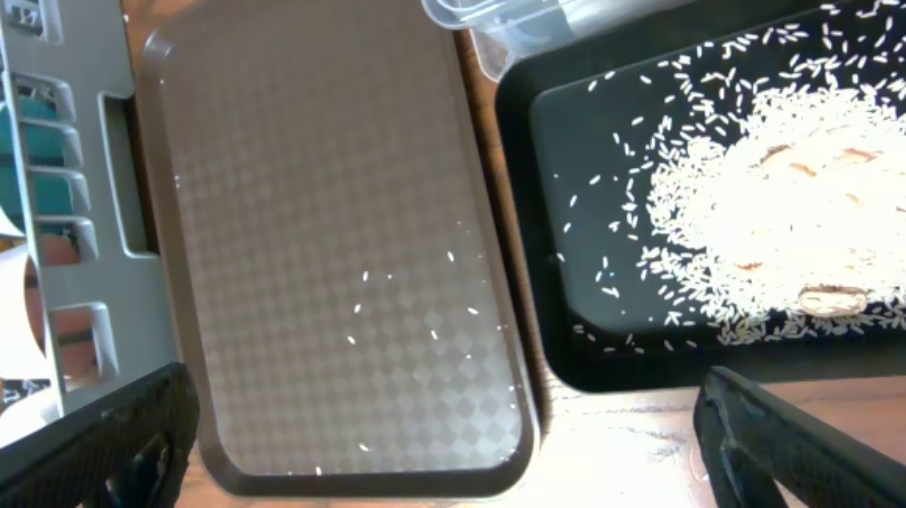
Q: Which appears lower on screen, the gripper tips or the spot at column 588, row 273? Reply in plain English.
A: In the photo, the gripper tips appear lower than the spot at column 588, row 273.
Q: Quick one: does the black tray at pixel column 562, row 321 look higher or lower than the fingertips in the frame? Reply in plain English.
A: The black tray at pixel column 562, row 321 is higher in the frame.
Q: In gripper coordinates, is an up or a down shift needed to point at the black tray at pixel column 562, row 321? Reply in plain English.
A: It's down in the gripper's frame.
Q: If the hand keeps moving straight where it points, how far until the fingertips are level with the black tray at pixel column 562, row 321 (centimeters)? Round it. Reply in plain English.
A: It's 19 cm.
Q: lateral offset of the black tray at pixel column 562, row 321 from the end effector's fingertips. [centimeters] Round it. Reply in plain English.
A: 7 cm to the right or so.
